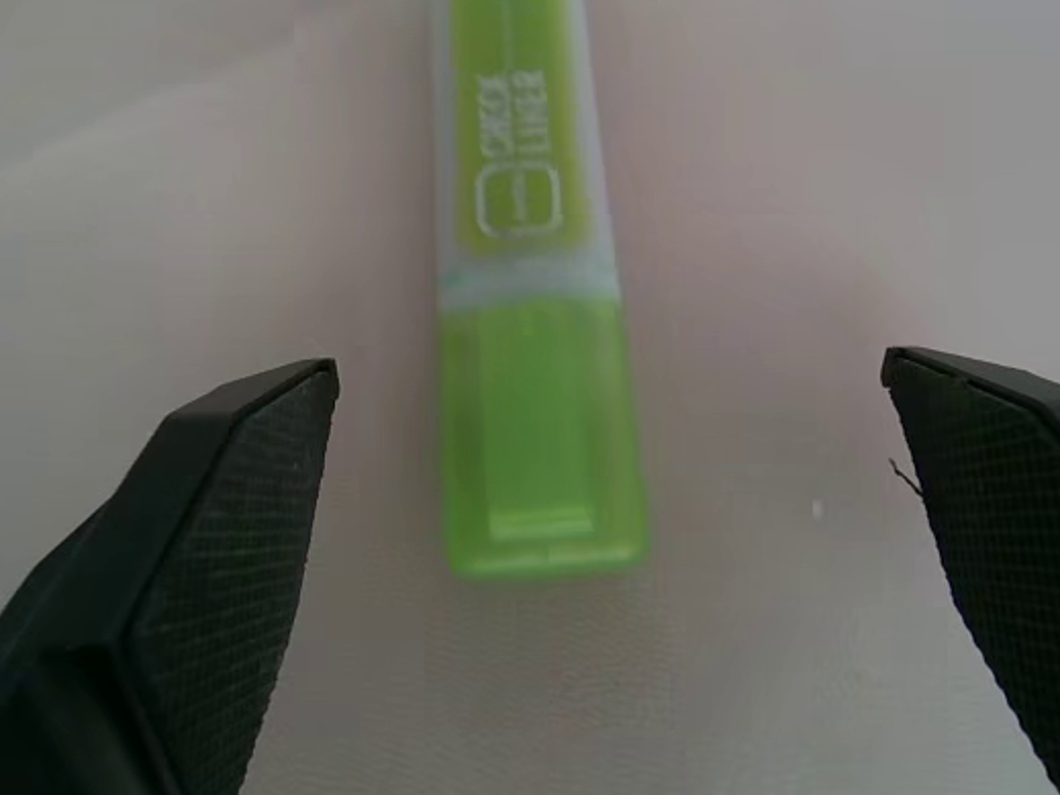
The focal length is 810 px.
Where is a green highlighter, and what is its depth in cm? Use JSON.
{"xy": [525, 242], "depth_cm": 11.5}
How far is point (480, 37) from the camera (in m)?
0.129
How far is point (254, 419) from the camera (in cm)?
7.5
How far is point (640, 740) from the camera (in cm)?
9.7
